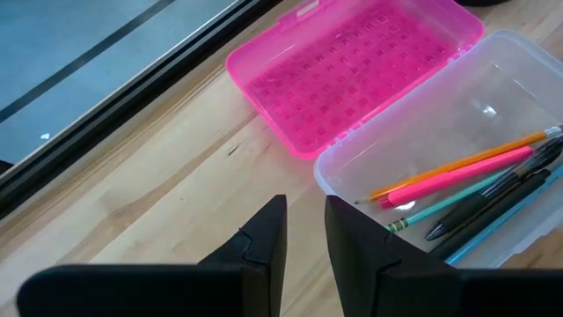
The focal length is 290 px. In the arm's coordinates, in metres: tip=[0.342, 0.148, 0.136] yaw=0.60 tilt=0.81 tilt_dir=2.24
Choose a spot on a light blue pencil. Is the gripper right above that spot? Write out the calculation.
Light blue pencil: at (403, 223)
Going straight down, the gripper lands at: (309, 258)
Offset right in the image ≈ 0.074 m
Offset up in the image ≈ 0.023 m
Image right, in the arm's axes = (cos(yaw), sin(yaw)) = (cos(0.60), sin(0.60)) = (0.825, 0.565)
Image up, in the arm's axes = (-sin(yaw), cos(yaw)) = (-0.565, 0.825)
Move = offset right · image right + offset up · image up = 0.074 · (0.825, 0.565) + 0.023 · (-0.565, 0.825) = (0.048, 0.061) m
Goal = tip + move = (0.342, 0.148) + (0.048, 0.061) = (0.390, 0.209) m
Length of the move = √(0.048² + 0.061²) = 0.078 m
Lined up (within 0.02 m)? 0.078 ≥ 0.02, so no
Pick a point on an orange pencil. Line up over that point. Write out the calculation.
Orange pencil: at (493, 152)
Going straight down, the gripper lands at: (309, 258)
Offset right in the image ≈ 0.156 m
Offset up in the image ≈ 0.077 m
Image right, in the arm's axes = (cos(yaw), sin(yaw)) = (cos(0.60), sin(0.60)) = (0.825, 0.565)
Image up, in the arm's axes = (-sin(yaw), cos(yaw)) = (-0.565, 0.825)
Move = offset right · image right + offset up · image up = 0.156 · (0.825, 0.565) + 0.077 · (-0.565, 0.825) = (0.085, 0.152) m
Goal = tip + move = (0.342, 0.148) + (0.085, 0.152) = (0.427, 0.300) m
Length of the move = √(0.085² + 0.152²) = 0.174 m
Lined up before moving (within 0.02 m)? 0.174 ≥ 0.02, so no
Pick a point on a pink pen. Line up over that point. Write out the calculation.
Pink pen: at (419, 189)
Going straight down, the gripper lands at: (309, 258)
Offset right in the image ≈ 0.089 m
Offset up in the image ≈ 0.049 m
Image right, in the arm's axes = (cos(yaw), sin(yaw)) = (cos(0.60), sin(0.60)) = (0.825, 0.565)
Image up, in the arm's axes = (-sin(yaw), cos(yaw)) = (-0.565, 0.825)
Move = offset right · image right + offset up · image up = 0.089 · (0.825, 0.565) + 0.049 · (-0.565, 0.825) = (0.046, 0.091) m
Goal = tip + move = (0.342, 0.148) + (0.046, 0.091) = (0.388, 0.239) m
Length of the move = √(0.046² + 0.091²) = 0.102 m
Lined up before moving (within 0.02 m)? 0.102 ≥ 0.02, so no
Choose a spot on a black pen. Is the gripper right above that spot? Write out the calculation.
Black pen: at (546, 153)
Going straight down, the gripper lands at: (309, 258)
Offset right in the image ≈ 0.197 m
Offset up in the image ≈ 0.076 m
Image right, in the arm's axes = (cos(yaw), sin(yaw)) = (cos(0.60), sin(0.60)) = (0.825, 0.565)
Image up, in the arm's axes = (-sin(yaw), cos(yaw)) = (-0.565, 0.825)
Move = offset right · image right + offset up · image up = 0.197 · (0.825, 0.565) + 0.076 · (-0.565, 0.825) = (0.120, 0.174) m
Goal = tip + move = (0.342, 0.148) + (0.120, 0.174) = (0.462, 0.322) m
Length of the move = √(0.120² + 0.174²) = 0.211 m
Lined up (within 0.02 m)? 0.211 ≥ 0.02, so no
